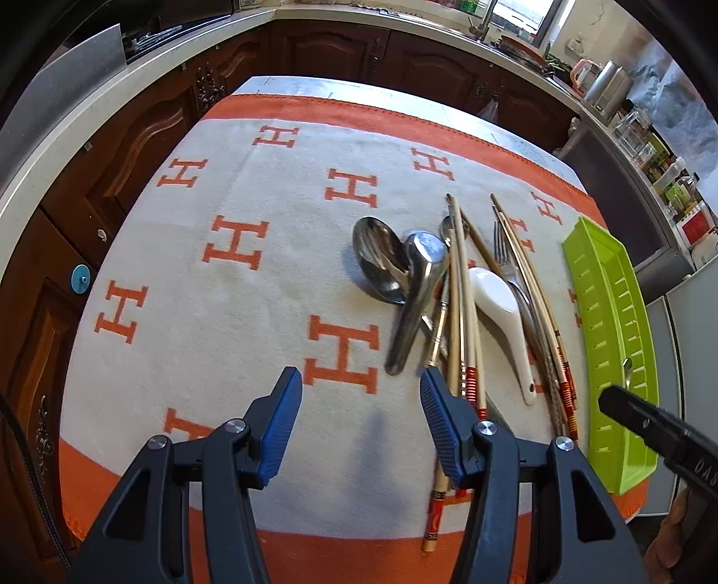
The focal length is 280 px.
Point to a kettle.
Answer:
[606,86]

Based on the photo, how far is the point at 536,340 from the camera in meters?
0.198

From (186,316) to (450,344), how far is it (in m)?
0.180

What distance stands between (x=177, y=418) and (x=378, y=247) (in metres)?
0.173

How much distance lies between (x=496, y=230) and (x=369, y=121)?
0.674ft

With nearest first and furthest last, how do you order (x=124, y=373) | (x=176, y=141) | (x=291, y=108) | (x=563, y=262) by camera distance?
(x=124, y=373)
(x=563, y=262)
(x=291, y=108)
(x=176, y=141)

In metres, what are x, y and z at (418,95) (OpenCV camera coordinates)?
(0.202, -0.692, 0.700)

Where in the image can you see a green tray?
[597, 279]

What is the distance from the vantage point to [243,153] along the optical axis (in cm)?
23.4

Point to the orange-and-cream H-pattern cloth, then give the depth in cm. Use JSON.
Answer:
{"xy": [233, 287], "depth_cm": 17.7}

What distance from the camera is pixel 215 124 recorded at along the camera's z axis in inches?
9.90

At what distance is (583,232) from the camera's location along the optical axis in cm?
22.5

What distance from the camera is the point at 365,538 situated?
0.125 metres

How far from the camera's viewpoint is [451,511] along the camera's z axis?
13.8cm

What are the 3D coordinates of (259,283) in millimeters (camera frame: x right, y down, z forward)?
(-68, -15, 181)

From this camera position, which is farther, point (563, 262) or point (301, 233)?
point (563, 262)

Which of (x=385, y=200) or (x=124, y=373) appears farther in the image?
(x=385, y=200)

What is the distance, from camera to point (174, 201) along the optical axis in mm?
197

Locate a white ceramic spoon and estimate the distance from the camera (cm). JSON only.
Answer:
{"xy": [503, 310], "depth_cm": 18.8}

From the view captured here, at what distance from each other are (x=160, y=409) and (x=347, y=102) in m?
0.403

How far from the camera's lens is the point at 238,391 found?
151 millimetres
